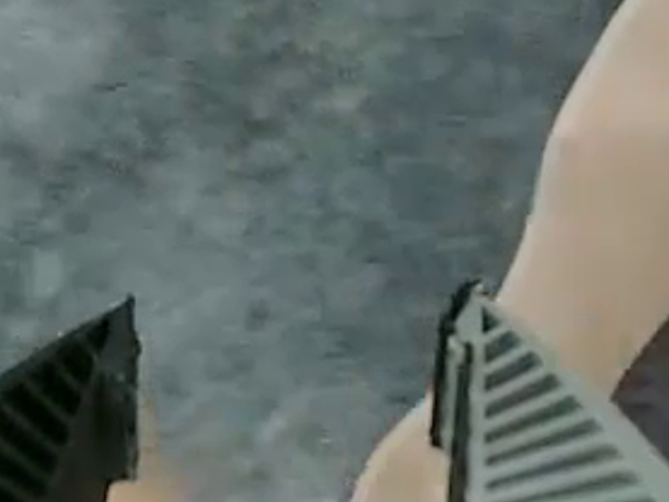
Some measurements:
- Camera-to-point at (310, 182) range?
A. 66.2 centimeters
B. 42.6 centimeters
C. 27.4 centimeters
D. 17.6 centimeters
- D
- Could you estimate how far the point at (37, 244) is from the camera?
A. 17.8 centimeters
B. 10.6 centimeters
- A
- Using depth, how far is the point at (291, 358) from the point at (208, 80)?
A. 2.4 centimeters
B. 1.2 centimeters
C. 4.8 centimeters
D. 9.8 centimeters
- C
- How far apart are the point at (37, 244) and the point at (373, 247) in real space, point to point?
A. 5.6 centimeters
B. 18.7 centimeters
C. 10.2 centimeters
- A
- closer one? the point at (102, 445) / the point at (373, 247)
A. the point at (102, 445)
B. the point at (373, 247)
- A
